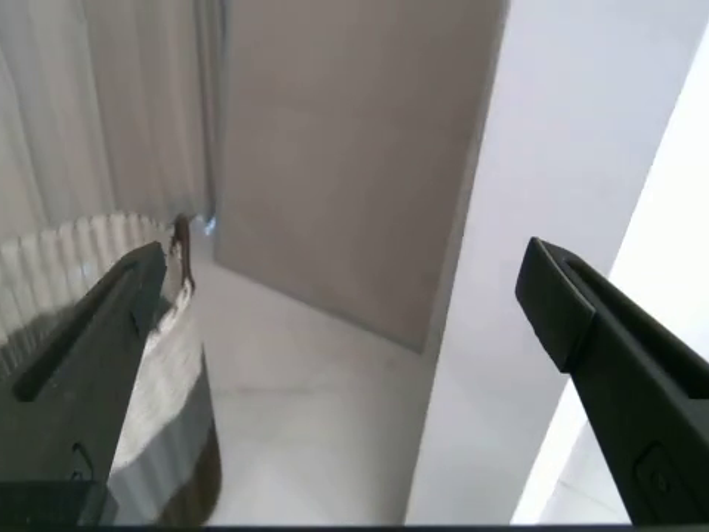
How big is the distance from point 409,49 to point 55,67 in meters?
0.987

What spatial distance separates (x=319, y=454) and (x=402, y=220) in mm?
588

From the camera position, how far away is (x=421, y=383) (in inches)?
47.30

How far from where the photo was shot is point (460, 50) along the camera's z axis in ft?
3.417

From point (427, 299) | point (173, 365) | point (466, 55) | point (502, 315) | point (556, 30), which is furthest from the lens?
point (427, 299)

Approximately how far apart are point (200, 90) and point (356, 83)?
32.94 inches

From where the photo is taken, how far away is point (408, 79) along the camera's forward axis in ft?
3.646

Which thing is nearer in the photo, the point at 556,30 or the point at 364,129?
the point at 556,30

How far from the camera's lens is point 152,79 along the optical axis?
1578mm

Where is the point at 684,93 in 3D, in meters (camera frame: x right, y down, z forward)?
(0.206, -0.108, 0.320)

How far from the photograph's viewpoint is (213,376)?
113.0 cm

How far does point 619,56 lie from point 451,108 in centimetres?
79.6

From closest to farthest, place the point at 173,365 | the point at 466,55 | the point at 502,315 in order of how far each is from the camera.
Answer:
the point at 502,315 < the point at 173,365 < the point at 466,55

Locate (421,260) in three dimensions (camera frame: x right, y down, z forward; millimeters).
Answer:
(165, -13, 1237)

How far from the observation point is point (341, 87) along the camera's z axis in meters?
1.196

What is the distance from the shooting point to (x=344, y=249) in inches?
52.01

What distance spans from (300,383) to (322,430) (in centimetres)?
14.3

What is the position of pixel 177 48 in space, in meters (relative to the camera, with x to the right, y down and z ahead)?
(-0.618, -0.762, 1.616)

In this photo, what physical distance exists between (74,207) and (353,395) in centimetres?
107.5

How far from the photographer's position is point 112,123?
149.0 centimetres

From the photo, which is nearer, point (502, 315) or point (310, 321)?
point (502, 315)

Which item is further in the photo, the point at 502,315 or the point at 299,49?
the point at 299,49

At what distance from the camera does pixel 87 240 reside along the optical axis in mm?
846
